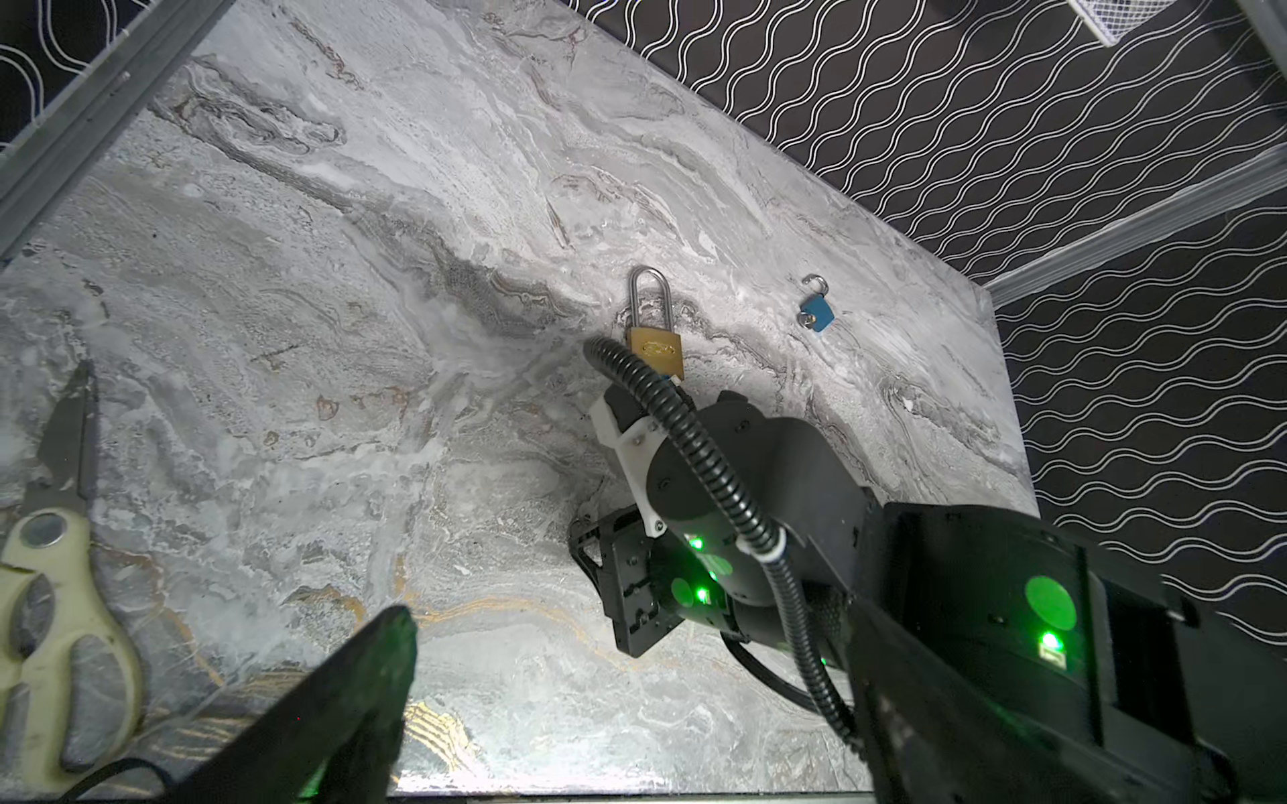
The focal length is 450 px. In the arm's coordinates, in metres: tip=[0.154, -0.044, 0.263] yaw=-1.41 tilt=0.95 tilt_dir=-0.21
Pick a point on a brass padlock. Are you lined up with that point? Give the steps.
Brass padlock: at (654, 344)
Where the gripper would land if lowered straight down: (456, 598)
Gap right in the image ~ 0.150 m
Gap up in the image ~ 0.204 m
Image right, in the arm's axes = (cos(yaw), sin(yaw)) = (cos(-1.41), sin(-1.41)) = (0.160, -0.987)
Image up, in the arm's axes = (-sin(yaw), cos(yaw)) = (0.987, 0.160)
Move = gap right * image right + gap up * image up = 0.150 * (0.160, -0.987) + 0.204 * (0.987, 0.160) = (0.225, -0.115) m
Goal = tip + move = (0.154, -0.044) + (0.225, -0.115) = (0.379, -0.159) m
Length of the move = sqrt(0.225**2 + (-0.115)**2) = 0.253 m
Lined up (within 0.02 m)? 0.253 >= 0.02, so no
